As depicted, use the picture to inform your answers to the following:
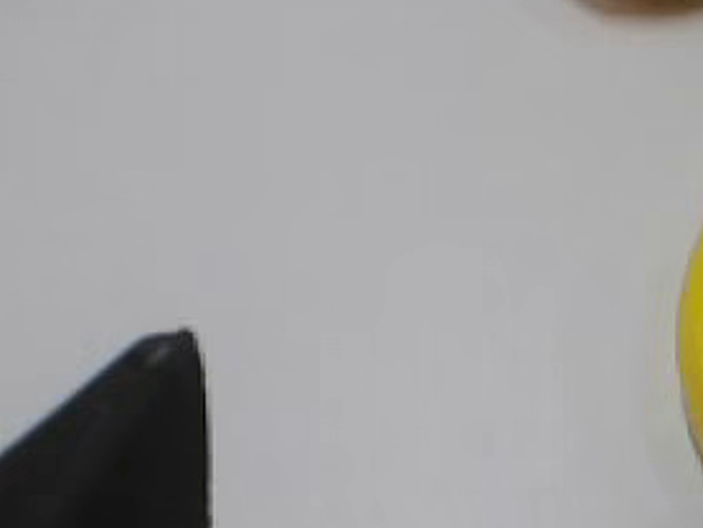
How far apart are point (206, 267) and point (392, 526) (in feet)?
0.338

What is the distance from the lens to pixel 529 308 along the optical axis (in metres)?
0.378

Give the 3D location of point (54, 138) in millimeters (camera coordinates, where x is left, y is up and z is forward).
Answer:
(100, 43, 435)

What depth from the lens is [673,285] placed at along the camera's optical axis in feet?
1.226

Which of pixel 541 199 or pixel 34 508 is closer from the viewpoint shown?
pixel 34 508

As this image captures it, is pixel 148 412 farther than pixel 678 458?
No

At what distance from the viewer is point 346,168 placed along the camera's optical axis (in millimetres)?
414

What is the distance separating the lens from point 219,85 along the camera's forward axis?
1.444 ft

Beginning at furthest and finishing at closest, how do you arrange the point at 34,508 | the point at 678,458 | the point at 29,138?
the point at 29,138 > the point at 678,458 > the point at 34,508

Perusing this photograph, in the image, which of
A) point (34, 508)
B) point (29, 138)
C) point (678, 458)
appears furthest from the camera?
point (29, 138)

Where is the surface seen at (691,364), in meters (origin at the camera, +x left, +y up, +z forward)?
(-0.089, -0.027, 0.327)

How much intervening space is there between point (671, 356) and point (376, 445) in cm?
8.8

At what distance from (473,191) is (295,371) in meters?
0.081

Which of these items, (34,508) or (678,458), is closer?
(34,508)

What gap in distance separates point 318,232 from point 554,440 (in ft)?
0.334

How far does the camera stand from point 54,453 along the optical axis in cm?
9.9

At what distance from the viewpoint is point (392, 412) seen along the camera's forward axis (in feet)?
1.200

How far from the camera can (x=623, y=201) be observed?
392 millimetres

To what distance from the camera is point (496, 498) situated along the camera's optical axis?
0.348 metres

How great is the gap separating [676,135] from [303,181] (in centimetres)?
12.4

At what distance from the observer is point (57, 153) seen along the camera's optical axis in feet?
1.415

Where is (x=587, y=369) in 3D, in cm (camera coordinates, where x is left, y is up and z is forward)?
(-6.9, -3.1, 36.4)

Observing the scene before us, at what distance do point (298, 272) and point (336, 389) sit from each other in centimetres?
4.2
